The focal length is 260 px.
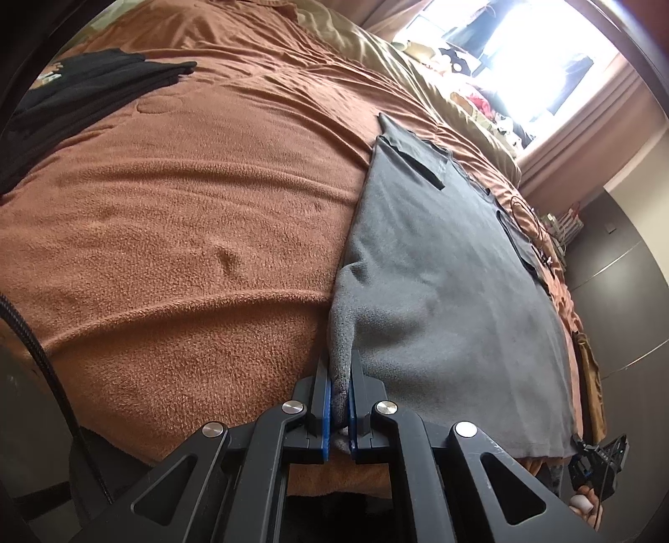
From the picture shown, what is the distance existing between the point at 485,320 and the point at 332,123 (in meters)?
0.313

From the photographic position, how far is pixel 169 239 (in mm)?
120

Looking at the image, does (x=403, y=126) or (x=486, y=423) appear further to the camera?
(x=403, y=126)

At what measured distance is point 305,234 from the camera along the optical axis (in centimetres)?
17.7

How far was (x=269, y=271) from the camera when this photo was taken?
0.480 feet

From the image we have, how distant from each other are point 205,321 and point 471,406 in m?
0.194

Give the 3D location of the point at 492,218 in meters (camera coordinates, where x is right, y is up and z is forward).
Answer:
(0.353, 0.159, 0.487)

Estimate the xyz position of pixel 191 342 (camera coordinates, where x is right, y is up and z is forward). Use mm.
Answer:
(-66, -24, 103)

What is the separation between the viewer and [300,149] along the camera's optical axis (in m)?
0.232

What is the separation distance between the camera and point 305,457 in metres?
0.065

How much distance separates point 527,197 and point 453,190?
163.8 centimetres

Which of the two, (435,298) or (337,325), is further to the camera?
(435,298)

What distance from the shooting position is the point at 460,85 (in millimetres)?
1190

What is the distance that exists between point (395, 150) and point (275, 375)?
0.378 m

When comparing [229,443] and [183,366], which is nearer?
[229,443]

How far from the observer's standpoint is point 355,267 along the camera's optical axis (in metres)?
0.171

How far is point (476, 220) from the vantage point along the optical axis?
392 mm

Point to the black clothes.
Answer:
[75, 96]
